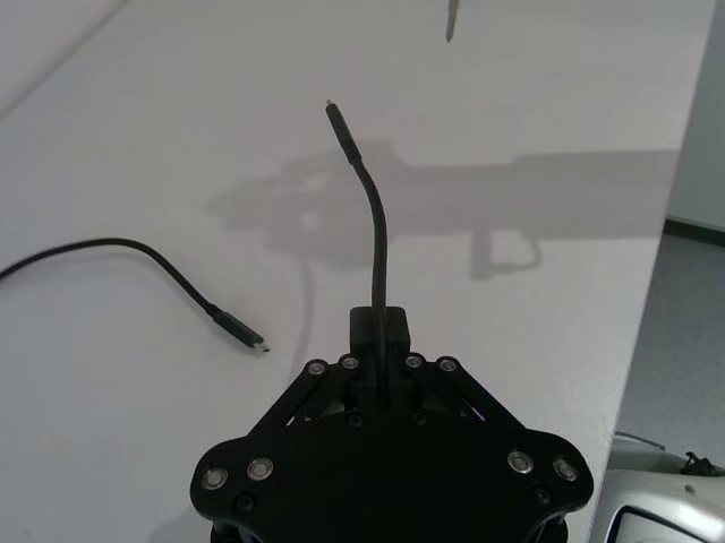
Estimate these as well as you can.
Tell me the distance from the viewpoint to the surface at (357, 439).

Approximately 10.7 cm

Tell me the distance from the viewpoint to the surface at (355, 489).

Approximately 9.5 cm

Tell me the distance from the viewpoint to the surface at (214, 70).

Approximately 38.7 cm

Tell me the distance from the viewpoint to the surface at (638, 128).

Approximately 35.4 cm

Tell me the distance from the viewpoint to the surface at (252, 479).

Approximately 9.8 cm

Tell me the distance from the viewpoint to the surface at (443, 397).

Approximately 14.0 cm

